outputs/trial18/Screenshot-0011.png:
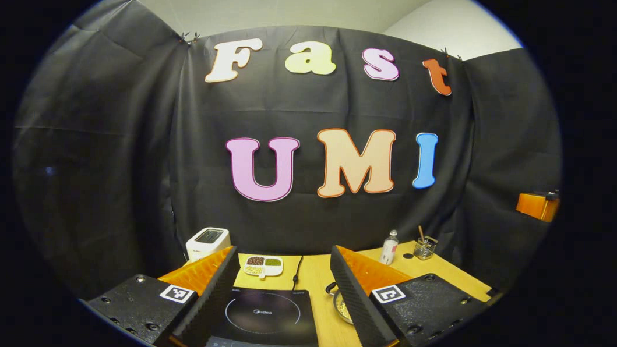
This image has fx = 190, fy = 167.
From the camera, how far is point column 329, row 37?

about 68.2 cm

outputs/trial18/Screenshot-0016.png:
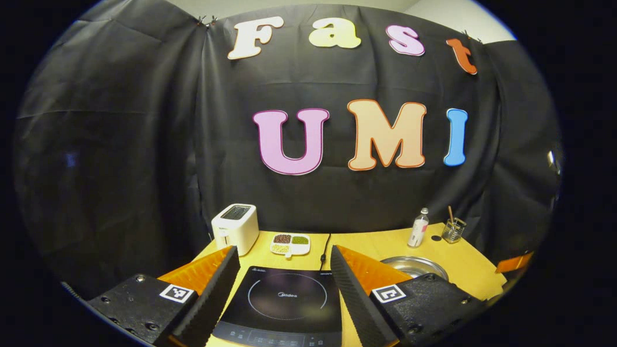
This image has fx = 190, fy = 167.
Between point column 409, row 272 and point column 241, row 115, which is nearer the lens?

point column 409, row 272

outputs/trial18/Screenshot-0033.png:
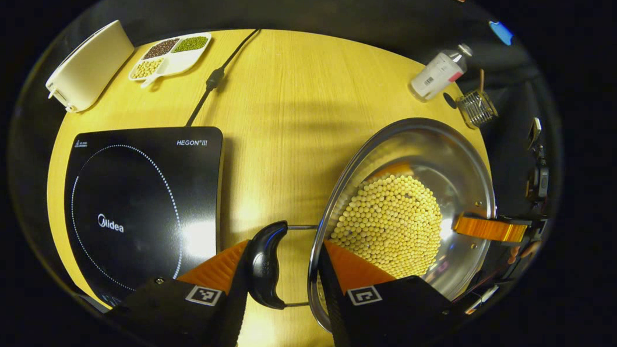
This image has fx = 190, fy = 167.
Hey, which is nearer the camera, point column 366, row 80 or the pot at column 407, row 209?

the pot at column 407, row 209

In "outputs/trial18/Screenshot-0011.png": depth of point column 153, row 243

about 54.2 cm

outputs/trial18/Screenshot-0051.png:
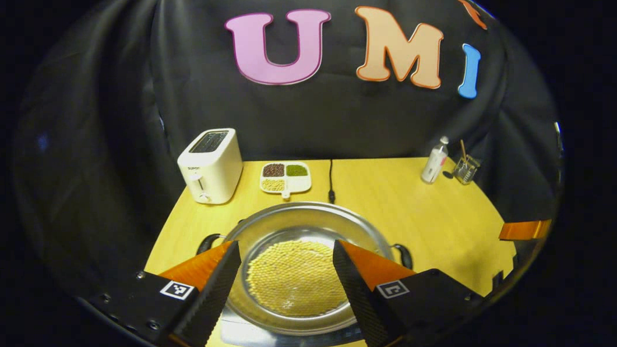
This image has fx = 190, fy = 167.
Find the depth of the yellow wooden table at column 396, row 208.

about 49.5 cm

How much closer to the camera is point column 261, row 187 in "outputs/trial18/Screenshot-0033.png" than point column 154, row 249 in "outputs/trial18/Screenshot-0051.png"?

7.9 cm

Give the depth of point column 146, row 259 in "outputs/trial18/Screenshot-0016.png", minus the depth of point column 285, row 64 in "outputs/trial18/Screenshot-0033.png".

14.3 cm

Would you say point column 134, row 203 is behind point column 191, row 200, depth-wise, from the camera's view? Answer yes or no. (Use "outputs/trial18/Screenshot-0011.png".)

no

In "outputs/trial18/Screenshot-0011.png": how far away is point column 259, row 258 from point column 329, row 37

about 122.0 cm

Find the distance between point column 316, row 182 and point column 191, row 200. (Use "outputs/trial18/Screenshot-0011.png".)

about 57.0 cm

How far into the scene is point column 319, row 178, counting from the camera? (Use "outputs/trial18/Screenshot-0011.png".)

about 73.8 cm

